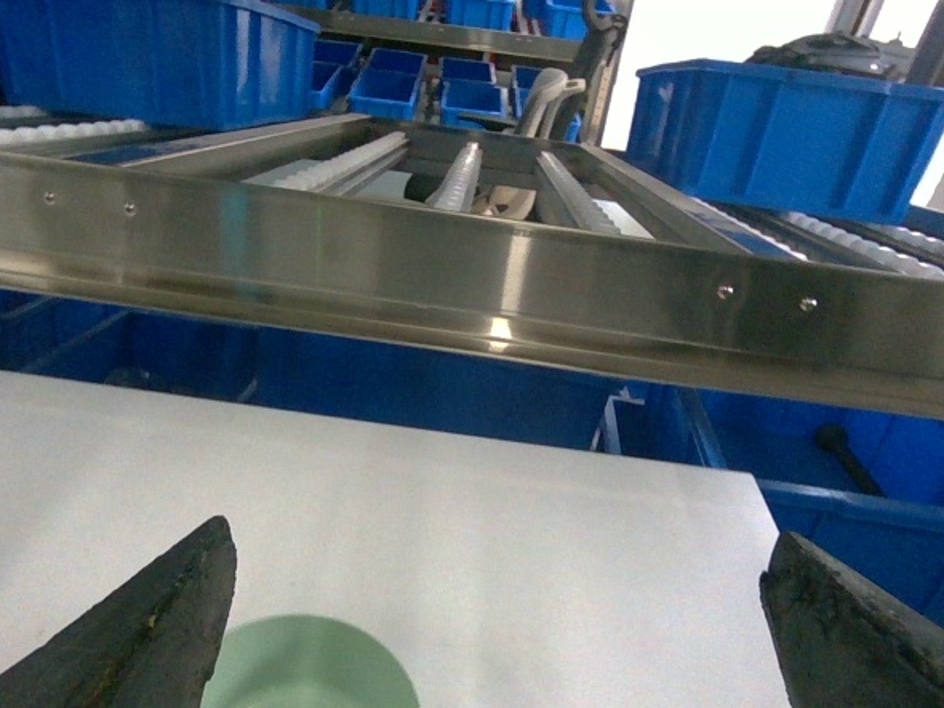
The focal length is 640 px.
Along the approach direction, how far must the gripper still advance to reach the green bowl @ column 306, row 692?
Close to 12.9 centimeters.
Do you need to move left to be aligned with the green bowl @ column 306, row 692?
yes
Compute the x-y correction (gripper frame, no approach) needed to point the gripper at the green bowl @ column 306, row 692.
You'd move 8.2 centimeters left and 22.4 centimeters down.
